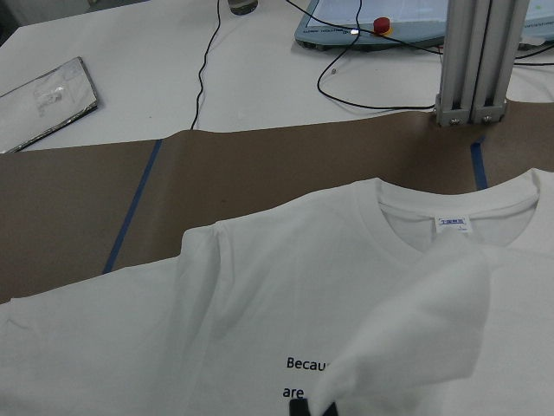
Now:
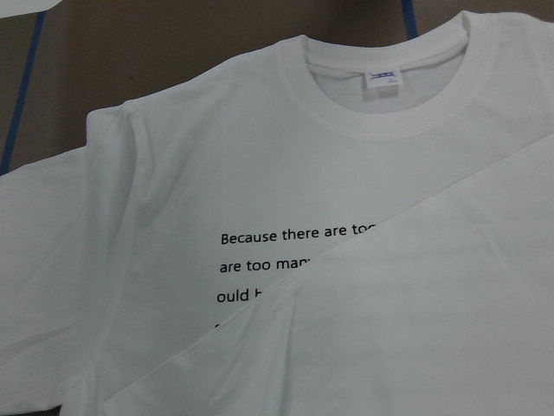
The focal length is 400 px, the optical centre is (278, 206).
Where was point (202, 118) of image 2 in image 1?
[280, 243]
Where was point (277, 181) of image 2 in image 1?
[344, 312]
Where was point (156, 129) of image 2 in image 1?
[239, 248]
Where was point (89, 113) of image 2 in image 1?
[186, 231]
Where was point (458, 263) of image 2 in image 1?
out of view
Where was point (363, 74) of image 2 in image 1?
[432, 219]
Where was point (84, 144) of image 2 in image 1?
[177, 254]
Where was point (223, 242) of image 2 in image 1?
[289, 365]
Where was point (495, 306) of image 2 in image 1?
out of view
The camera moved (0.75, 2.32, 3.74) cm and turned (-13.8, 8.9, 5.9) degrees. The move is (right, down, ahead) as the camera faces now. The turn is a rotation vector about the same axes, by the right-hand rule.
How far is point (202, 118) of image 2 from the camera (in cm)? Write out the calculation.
Match in image 1: (280, 243)
Lens distortion: small
With the camera's turn undone = (280, 243) rotated by (13.8, -8.9, -5.9) degrees = (216, 149)
Disparity in y = 149 - 118 = 31 px
Pixels from centre = 149 - 206 = -57 px
Depth = (focal length · move down - pixels from centre · move ahead) / disparity = (400 · 2.32 - (-57) · 3.74) / 31 = (928 - (-213.18)) / 31 = 1141.18 / 31 = 36.8 cm
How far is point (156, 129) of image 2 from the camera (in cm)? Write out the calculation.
Match in image 1: (239, 248)
Lens distortion: small
With the camera's turn undone = (239, 248) rotated by (13.8, -8.9, -5.9) degrees = (174, 158)
Disparity in y = 158 - 129 = 29 px
Pixels from centre = 158 - 206 = -48 px
Depth = (focal length · move down - pixels from centre · move ahead) / disparity = (400 · 2.32 - (-48) · 3.74) / 29 = (928 - (-179.52)) / 29 = 1107.52 / 29 = 38.2 cm
